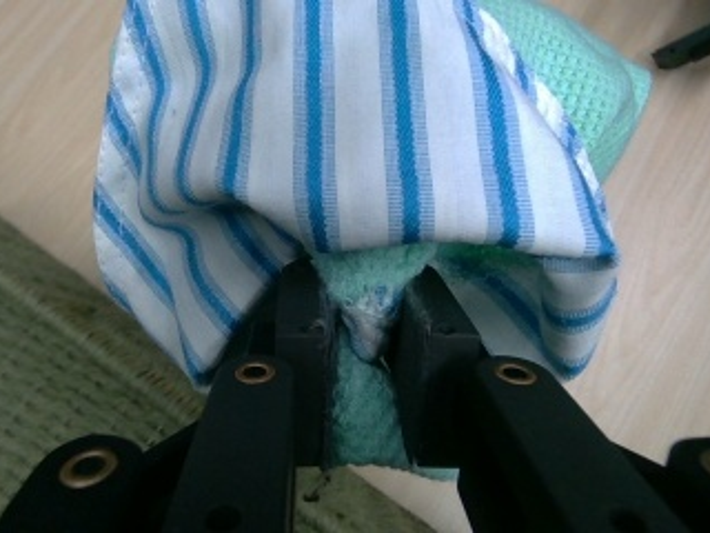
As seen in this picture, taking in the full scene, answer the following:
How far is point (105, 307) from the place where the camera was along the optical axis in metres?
0.249

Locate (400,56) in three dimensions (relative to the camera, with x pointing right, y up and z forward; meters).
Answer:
(0.007, 0.034, 0.079)

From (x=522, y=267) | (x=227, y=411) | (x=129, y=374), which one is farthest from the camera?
(x=129, y=374)

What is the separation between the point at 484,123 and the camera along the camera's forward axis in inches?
3.07

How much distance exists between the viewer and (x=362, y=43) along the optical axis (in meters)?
0.079

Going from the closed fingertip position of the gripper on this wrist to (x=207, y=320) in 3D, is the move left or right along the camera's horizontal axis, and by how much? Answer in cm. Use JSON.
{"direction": "left", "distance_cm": 3.0}

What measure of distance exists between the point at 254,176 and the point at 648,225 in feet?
1.049

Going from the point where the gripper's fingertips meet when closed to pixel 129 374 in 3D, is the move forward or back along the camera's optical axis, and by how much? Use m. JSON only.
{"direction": "forward", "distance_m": 0.058}

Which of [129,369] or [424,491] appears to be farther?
[424,491]

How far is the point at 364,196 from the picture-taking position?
7.7 centimetres

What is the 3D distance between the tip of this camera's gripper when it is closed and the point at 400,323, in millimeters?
23

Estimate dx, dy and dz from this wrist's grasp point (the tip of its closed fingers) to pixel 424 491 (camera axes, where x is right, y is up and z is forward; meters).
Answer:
(0.040, -0.121, 0.164)

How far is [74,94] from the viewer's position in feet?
1.094

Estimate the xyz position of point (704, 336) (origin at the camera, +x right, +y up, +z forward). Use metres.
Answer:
(0.210, -0.042, 0.308)

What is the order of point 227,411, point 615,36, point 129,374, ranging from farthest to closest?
point 615,36
point 129,374
point 227,411

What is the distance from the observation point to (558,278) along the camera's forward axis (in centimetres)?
8.6

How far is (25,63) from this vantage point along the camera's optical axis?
13.36 inches

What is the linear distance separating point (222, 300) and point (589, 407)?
268 millimetres

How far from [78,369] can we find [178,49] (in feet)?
0.834

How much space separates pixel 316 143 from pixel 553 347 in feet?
0.201

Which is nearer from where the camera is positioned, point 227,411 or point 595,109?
point 227,411

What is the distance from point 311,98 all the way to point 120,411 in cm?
26.3

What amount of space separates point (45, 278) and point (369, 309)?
203mm

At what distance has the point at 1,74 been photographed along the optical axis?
1.105 feet

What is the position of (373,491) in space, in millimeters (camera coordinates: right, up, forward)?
(10, -121, 259)

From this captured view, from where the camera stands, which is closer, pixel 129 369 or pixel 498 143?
pixel 498 143

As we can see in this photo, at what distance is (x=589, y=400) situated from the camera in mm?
295
